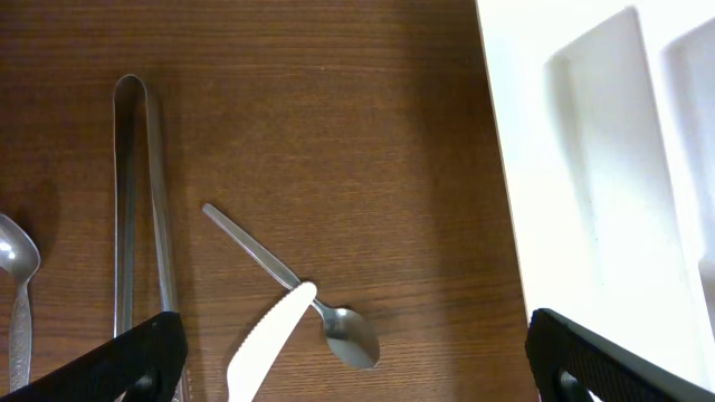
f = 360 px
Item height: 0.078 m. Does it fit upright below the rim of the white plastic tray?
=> nope
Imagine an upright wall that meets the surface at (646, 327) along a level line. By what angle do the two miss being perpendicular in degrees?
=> 81
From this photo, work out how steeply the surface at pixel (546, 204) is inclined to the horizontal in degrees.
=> 1
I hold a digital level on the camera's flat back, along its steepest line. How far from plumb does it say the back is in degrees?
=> 84
